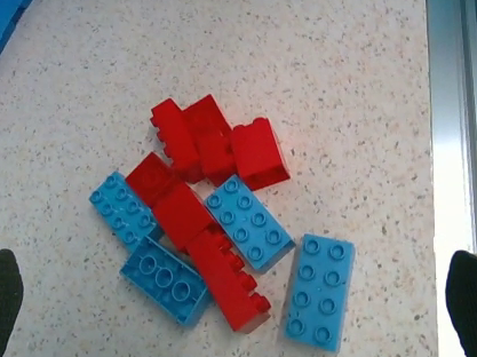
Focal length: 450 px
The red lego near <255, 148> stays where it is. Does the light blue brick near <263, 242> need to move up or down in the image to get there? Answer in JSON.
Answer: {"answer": "up"}
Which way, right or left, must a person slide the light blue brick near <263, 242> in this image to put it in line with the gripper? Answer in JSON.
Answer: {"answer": "left"}
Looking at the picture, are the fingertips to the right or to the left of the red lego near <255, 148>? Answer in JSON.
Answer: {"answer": "left"}
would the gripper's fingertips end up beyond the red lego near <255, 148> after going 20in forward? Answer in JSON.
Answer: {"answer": true}
